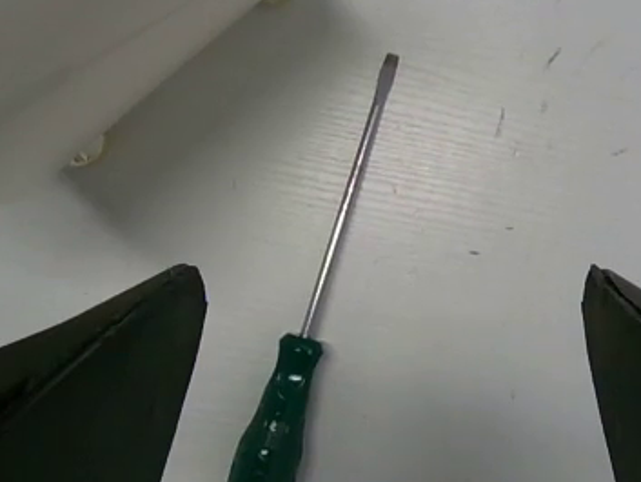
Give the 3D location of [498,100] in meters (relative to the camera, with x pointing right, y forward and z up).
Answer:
(0.092, 0.357, 0.072)

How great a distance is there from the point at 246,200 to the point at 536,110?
0.157 metres

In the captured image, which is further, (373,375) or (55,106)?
(373,375)

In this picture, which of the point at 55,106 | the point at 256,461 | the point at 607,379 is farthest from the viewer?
the point at 256,461

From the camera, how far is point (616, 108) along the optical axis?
351 mm

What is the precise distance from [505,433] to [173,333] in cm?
25.9

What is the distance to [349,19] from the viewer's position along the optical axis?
0.367 metres

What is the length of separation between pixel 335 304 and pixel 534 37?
173 mm

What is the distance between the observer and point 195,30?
0.811ft

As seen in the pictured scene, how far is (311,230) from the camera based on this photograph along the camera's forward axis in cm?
36.7

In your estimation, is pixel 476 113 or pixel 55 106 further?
pixel 476 113

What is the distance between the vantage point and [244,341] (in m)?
0.369

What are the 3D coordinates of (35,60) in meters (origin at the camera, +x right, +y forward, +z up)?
(-0.078, 0.207, 0.050)

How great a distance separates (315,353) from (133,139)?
144 millimetres

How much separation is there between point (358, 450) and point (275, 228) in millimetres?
119

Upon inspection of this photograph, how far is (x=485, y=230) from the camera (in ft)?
1.171

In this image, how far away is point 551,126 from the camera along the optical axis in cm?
35.4

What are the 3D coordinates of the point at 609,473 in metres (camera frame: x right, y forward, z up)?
(0.146, 0.348, -0.118)

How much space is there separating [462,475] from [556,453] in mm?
49

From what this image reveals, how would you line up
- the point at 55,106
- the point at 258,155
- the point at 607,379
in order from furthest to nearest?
the point at 258,155 → the point at 55,106 → the point at 607,379

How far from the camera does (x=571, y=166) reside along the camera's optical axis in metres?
0.353

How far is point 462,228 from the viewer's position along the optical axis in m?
0.358

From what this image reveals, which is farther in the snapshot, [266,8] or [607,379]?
[266,8]
